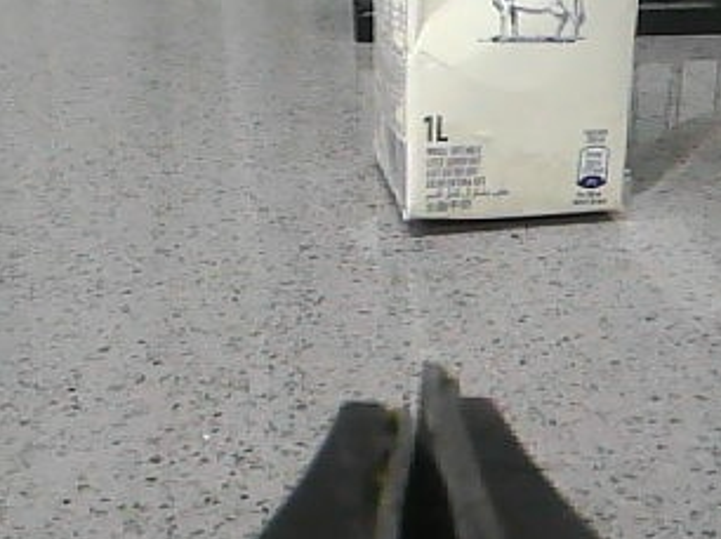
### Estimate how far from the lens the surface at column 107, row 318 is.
326 mm.

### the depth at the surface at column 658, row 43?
568 mm.

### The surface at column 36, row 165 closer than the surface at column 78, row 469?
No.

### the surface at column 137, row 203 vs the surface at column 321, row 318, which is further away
The surface at column 137, row 203.

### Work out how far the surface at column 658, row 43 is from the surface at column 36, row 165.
309 mm.

